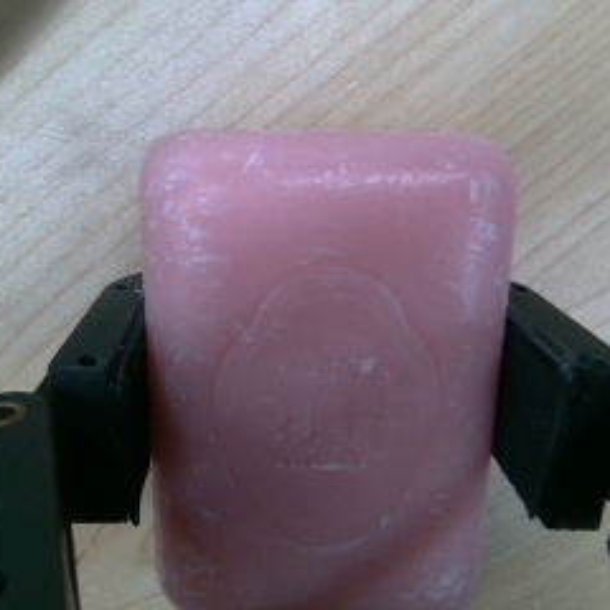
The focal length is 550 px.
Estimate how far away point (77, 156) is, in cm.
10.3
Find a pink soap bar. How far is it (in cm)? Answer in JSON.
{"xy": [329, 235], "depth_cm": 6.9}
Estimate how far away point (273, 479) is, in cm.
7.5
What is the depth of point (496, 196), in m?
0.07
